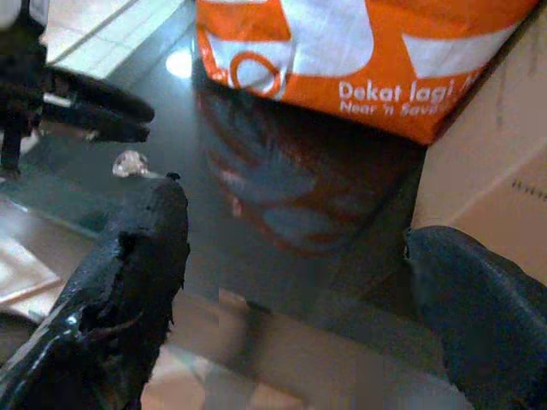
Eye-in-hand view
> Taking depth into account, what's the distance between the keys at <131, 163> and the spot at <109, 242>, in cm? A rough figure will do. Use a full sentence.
The vector from the keys at <131, 163> to the spot at <109, 242> has a length of 30 cm.
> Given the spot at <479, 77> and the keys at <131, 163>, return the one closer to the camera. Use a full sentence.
Comparing the spot at <479, 77> with the keys at <131, 163>, the nearer to the camera is the spot at <479, 77>.
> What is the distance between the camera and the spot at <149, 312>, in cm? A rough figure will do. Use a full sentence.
From the viewpoint of this photo, the spot at <149, 312> is 7 cm away.
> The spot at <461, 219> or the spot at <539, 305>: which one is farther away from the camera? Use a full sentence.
Comparing the spot at <539, 305> and the spot at <461, 219>, the more distant object is the spot at <461, 219>.
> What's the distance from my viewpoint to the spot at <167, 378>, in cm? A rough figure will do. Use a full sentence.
In camera coordinates, the spot at <167, 378> has a depth of 73 cm.
